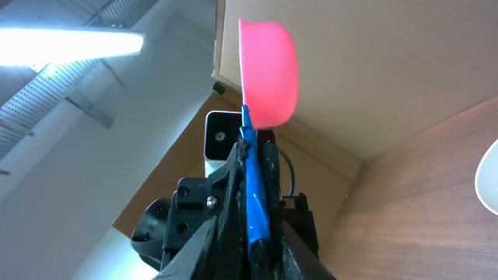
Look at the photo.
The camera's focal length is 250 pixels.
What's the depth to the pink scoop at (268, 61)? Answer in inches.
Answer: 5.5 inches.
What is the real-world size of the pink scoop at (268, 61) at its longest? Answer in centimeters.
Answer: 6.2 centimeters.
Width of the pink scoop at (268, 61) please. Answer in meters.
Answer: 0.033 meters.
